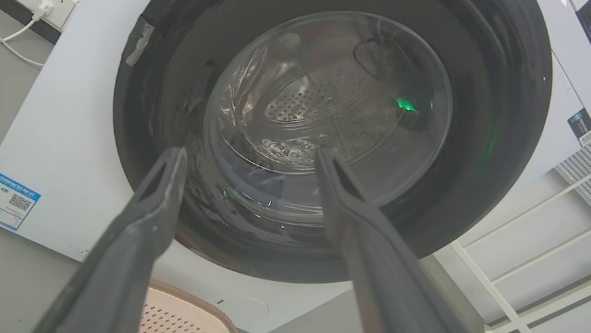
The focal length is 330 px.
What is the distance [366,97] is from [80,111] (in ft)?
1.20

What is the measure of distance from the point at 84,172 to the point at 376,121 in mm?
413

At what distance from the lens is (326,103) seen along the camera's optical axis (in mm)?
449

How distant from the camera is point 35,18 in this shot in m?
0.79

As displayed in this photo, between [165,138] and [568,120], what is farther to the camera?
[568,120]

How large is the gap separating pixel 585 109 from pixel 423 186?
29.9 cm

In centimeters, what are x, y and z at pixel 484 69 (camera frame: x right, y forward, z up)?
(20.4, 36.8, 10.6)

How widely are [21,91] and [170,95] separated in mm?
619

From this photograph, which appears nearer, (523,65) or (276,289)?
(523,65)

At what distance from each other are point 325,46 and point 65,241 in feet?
1.69

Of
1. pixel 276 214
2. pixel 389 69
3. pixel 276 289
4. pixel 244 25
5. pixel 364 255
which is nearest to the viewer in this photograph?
pixel 364 255

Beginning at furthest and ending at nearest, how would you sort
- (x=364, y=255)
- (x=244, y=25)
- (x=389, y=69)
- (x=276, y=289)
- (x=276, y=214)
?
1. (x=276, y=289)
2. (x=276, y=214)
3. (x=389, y=69)
4. (x=244, y=25)
5. (x=364, y=255)

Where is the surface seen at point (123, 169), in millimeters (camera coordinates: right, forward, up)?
(-214, 387, -5)

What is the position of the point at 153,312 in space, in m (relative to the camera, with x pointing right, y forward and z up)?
(-0.235, 0.538, -0.242)

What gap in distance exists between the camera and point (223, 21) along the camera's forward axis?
0.31m

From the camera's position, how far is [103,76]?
1.127ft

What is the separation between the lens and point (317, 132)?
0.48 m

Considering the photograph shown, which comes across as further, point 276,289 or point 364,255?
point 276,289

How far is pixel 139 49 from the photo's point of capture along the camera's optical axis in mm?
297

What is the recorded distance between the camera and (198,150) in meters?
0.41

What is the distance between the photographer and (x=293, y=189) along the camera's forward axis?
52.3cm

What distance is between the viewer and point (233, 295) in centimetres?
65.1

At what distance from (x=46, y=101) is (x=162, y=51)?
0.583 ft
